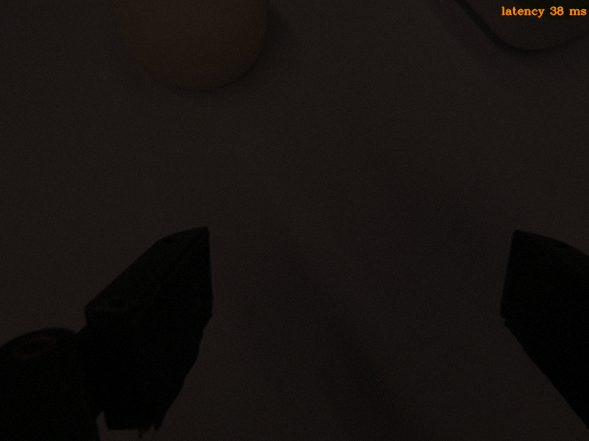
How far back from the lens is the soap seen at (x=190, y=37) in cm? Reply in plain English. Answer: It's about 16.2 cm away.
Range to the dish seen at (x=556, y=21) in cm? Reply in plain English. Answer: Depth: 17.2 cm.
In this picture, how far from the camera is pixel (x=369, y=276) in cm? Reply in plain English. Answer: That's 16.0 cm.
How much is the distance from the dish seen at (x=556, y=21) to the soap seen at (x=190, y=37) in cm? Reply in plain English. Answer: About 16.1 cm, straight-line.
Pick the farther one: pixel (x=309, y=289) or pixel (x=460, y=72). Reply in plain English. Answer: It's pixel (x=460, y=72).
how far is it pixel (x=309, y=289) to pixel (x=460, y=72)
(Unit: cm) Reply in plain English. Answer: About 12.9 cm.
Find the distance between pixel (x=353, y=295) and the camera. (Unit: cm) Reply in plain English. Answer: Roughly 15.8 cm from the viewpoint.
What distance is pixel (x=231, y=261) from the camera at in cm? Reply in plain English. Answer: Its depth is about 16.5 cm.
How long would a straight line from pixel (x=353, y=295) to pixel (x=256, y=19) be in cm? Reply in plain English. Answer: About 12.3 cm apart.
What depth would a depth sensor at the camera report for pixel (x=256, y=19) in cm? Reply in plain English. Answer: The camera is 17.2 cm from pixel (x=256, y=19).
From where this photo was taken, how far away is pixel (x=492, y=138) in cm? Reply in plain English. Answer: About 17.8 cm from the camera.
